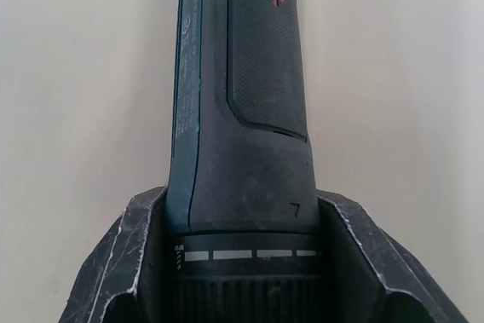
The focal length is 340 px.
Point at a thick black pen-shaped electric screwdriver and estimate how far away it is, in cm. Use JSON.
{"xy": [247, 286], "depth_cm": 6.9}
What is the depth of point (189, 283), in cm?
7.2
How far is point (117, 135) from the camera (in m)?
0.107
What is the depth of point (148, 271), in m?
0.064
